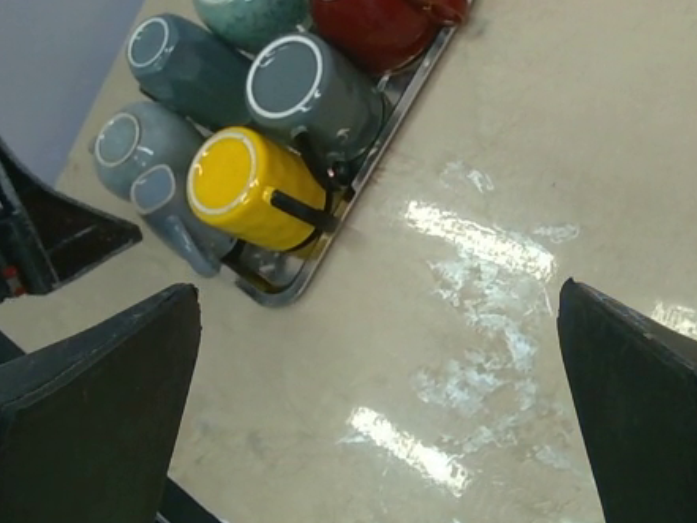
If the camera image is displayed rotated a half-turn, which side, left or right, would the yellow mug located at (x=252, y=188) be on relative to the dark mug located at (x=378, y=5)?
=> Right.
Which way should the wrist shift in the image, right or left, to go from hovering above the yellow mug located at (x=252, y=188) to hovering above the dark mug located at (x=378, y=5)?
=> Right.
